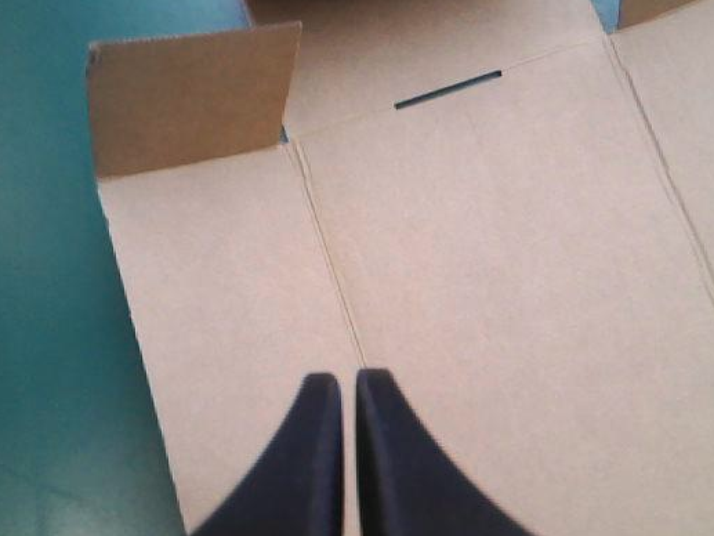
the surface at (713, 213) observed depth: 36 centimetres
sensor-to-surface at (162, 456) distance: 34 centimetres
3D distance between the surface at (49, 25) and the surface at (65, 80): 4 centimetres
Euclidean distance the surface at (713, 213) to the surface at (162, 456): 31 centimetres
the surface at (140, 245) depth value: 35 centimetres
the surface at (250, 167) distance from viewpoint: 36 centimetres
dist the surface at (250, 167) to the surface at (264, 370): 11 centimetres
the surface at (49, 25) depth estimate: 38 centimetres
